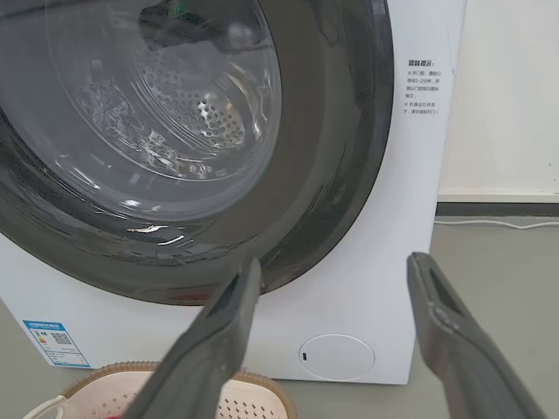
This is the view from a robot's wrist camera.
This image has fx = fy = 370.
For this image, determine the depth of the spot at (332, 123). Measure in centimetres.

30.0 centimetres

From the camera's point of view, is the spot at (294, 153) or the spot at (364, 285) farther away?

The spot at (364, 285)

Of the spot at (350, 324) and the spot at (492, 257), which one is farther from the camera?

The spot at (492, 257)

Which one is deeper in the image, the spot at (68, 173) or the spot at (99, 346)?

The spot at (99, 346)

